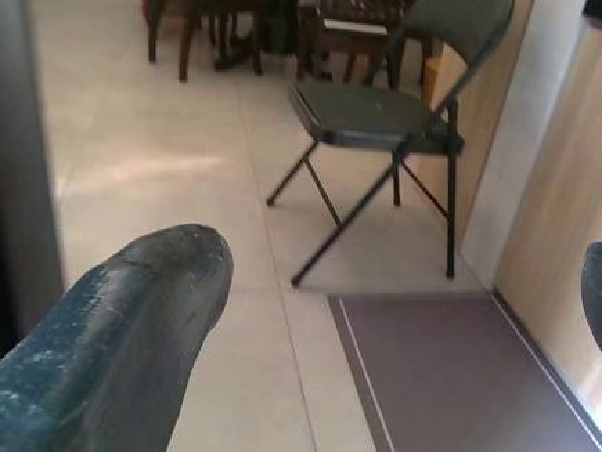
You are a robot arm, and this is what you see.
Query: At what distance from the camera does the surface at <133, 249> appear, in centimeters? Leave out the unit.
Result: 7.8
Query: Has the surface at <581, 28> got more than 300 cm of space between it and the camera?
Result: No
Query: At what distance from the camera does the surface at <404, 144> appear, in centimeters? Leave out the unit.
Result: 121.4
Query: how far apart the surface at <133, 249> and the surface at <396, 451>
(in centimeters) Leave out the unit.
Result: 103.0
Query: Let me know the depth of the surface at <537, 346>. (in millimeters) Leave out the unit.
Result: 1292
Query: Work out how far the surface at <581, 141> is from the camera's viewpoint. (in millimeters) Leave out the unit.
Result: 1142
